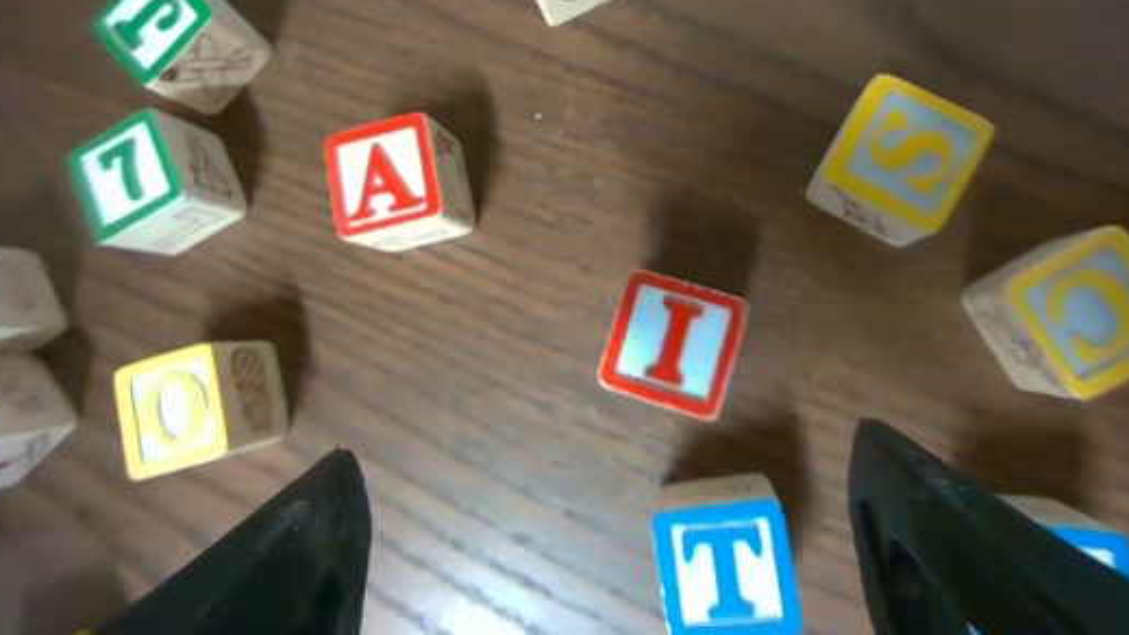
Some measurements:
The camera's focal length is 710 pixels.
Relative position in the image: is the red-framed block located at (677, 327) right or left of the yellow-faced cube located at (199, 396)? right
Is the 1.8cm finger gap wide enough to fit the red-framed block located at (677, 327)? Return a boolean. false
